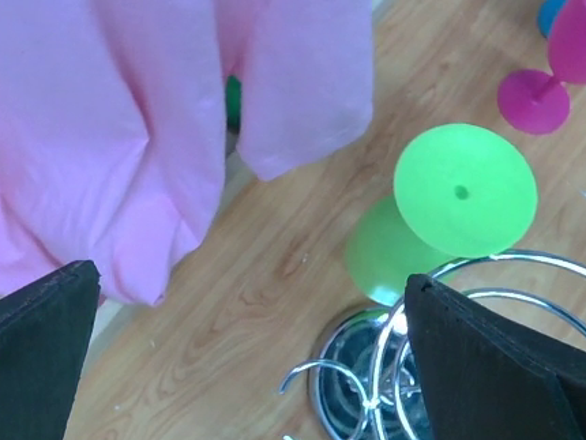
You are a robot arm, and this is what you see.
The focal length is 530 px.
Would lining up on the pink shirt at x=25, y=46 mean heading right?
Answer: No
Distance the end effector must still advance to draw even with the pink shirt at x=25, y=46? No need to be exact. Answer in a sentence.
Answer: The gripper's remaining advance to be level with the pink shirt at x=25, y=46 is 18 cm.
